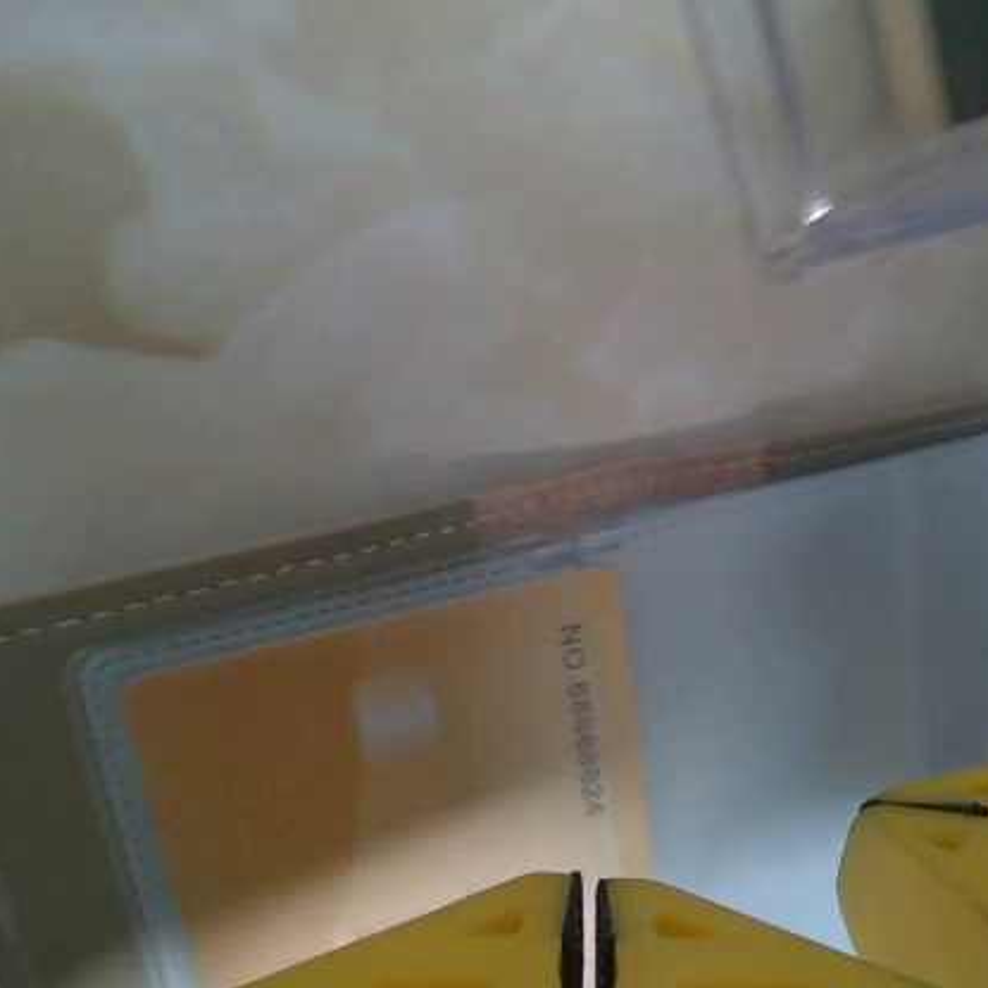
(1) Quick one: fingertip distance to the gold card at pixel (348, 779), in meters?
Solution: 0.038
